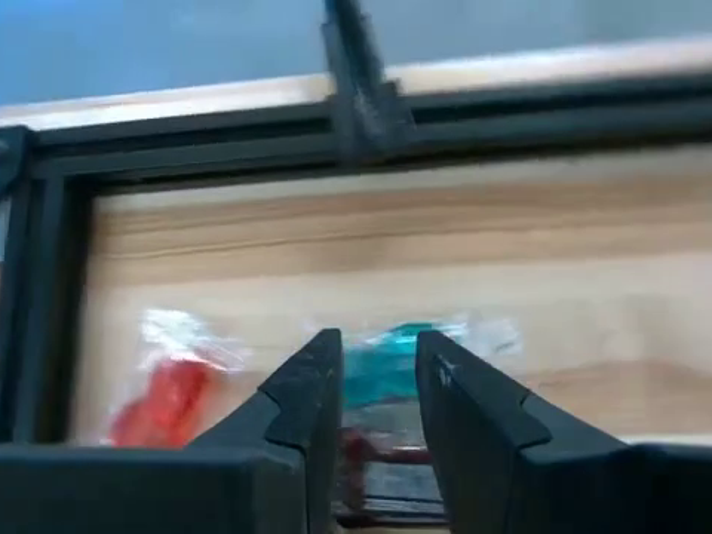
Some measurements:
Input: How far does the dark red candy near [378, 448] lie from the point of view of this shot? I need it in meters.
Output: Looks like 0.146 m.
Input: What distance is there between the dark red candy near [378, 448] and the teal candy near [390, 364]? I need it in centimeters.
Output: roughly 2.6 cm
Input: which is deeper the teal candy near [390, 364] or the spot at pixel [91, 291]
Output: The farther one is the spot at pixel [91, 291].
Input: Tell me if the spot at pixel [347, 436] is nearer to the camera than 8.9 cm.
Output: nope
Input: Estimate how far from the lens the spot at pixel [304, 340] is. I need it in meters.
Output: That's 0.170 m.
